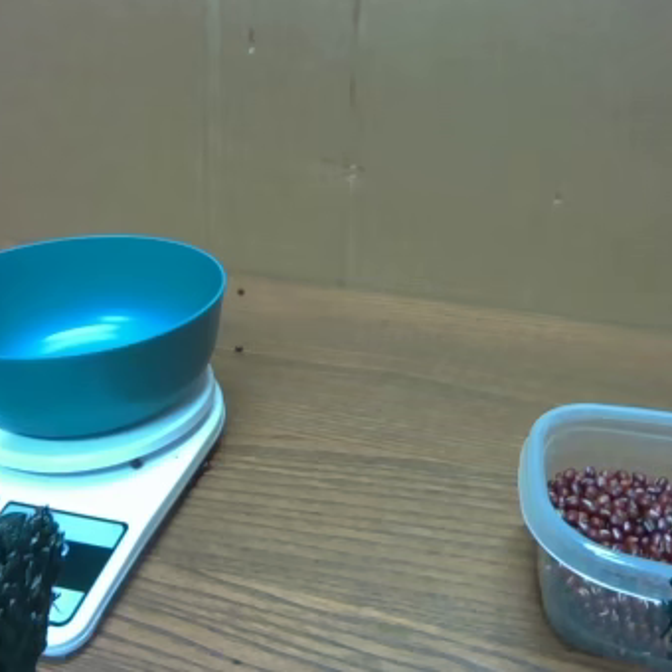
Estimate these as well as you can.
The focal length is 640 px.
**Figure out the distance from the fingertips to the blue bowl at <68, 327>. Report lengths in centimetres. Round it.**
40 centimetres from the fingertips.

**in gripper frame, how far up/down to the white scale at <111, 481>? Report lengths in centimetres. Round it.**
Go 15 centimetres down.

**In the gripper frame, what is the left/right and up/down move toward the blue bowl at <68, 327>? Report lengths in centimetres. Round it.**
Go 21 centimetres to the left and 12 centimetres down.

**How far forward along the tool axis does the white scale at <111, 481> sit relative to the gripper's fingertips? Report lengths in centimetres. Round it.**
20 centimetres ahead.

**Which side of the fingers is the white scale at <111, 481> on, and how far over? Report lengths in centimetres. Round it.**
Something like 14 centimetres to the left.

